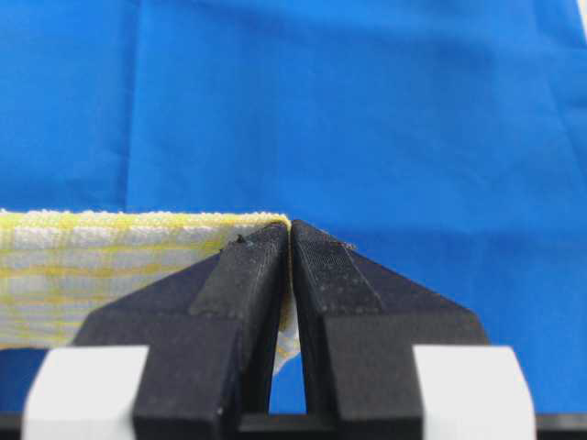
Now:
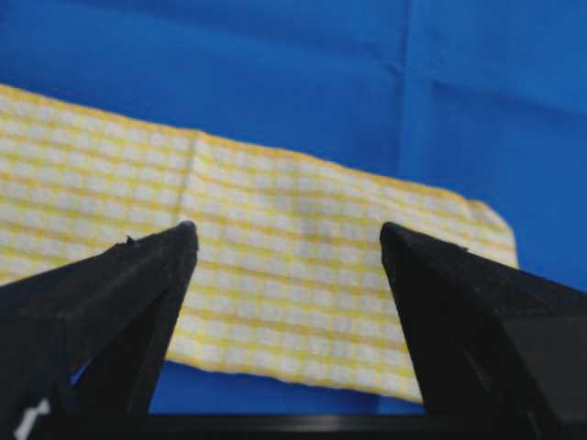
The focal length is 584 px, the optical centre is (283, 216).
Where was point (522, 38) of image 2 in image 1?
[292, 131]
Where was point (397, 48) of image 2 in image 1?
[111, 185]
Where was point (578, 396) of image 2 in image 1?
on the gripper
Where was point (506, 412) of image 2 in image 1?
on the gripper
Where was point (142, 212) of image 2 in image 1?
out of view
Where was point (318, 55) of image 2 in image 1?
out of view
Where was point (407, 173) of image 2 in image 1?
hidden
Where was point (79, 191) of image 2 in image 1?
out of view
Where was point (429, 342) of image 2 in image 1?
on the gripper
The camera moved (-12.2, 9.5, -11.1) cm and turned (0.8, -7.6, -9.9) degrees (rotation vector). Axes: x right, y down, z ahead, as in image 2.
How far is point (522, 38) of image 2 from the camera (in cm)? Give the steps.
Match in image 1: (292, 131)
Lens distortion: small
Without the rotation = (292, 131) rotated by (-0.8, 7.6, 9.9) degrees = (384, 148)
Disparity in x = 384 − 522 = -138 px
Pixels from centre = 384 − 283 = 101 px
Depth = (focal length × move right − pixels from centre × move ahead) ÷ disparity = (584 × (-12.2) − 101 × (-11.1)) ÷ (-138) = (-7124.8 − (-1121.1)) ÷ (-138) = -6003.7 ÷ (-138) = 43.5 cm
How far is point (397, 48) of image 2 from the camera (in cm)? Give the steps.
Match in image 1: (111, 185)
Lens distortion: small
Without the rotation = (111, 185) rotated by (-0.8, 7.6, 9.9) degrees = (199, 172)
Disparity in x = 199 − 397 = -198 px
Pixels from centre = 199 − 283 = -84 px
Depth = (focal length × move right − pixels from centre × move ahead) ÷ disparity = (584 × (-12.2) − (-84) × (-11.1)) ÷ (-198) = (-7124.8 − 932.4) ÷ (-198) = -8057.2 ÷ (-198) = 40.7 cm
